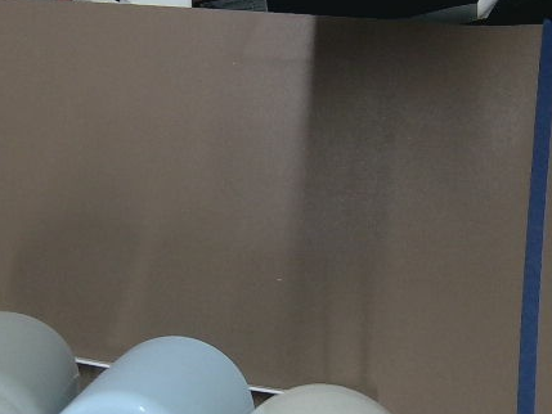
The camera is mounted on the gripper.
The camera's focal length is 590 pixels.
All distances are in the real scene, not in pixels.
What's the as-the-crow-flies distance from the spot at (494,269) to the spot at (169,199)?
20.6 cm

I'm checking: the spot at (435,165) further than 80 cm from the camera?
nope

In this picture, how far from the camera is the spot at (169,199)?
38.2 cm

